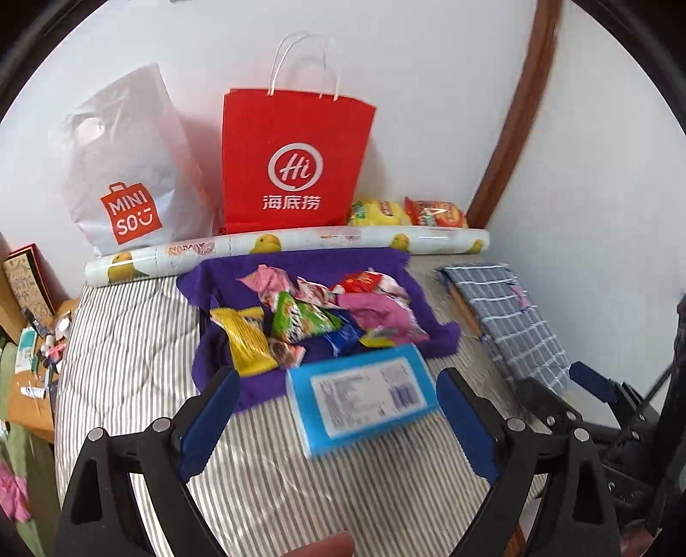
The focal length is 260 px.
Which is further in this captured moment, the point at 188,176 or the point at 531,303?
the point at 531,303

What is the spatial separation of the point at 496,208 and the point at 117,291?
958 mm

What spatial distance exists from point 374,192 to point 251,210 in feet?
1.046

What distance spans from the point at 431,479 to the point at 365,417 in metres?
0.136

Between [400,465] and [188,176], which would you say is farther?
[188,176]

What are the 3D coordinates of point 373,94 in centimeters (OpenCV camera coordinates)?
(7.1, -40.7, 41.1)

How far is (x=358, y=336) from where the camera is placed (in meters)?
0.342

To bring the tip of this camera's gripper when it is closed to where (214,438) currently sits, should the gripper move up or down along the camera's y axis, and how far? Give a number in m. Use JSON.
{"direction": "down", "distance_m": 0.017}

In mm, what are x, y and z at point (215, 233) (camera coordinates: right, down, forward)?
(-228, -118, 440)

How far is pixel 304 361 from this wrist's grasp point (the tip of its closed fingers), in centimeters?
20.7

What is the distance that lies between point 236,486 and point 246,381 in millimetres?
121

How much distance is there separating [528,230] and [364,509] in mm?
745

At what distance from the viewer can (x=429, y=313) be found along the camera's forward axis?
1.284 ft

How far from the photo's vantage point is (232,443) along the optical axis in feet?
0.792

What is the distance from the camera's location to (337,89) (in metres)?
0.385

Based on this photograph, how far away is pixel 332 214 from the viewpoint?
0.462 metres

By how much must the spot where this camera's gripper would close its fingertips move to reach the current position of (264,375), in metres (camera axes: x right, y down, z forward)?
(-0.079, 0.050, 0.138)

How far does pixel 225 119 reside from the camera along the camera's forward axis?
0.896ft

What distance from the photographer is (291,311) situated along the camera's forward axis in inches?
12.80

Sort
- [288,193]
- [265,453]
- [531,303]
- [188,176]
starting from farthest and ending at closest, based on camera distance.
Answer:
[531,303] > [288,193] > [188,176] > [265,453]

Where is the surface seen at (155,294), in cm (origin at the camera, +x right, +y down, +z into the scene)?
(-29.0, -0.5, 34.5)

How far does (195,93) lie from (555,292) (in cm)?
91.8

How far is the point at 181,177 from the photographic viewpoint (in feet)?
0.990

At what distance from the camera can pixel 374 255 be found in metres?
0.463

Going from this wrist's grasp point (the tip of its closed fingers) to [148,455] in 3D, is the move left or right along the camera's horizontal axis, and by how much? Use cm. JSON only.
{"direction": "left", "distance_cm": 5.4}

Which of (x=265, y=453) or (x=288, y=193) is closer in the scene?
(x=265, y=453)

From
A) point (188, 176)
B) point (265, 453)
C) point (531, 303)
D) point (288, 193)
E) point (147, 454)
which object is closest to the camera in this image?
point (147, 454)
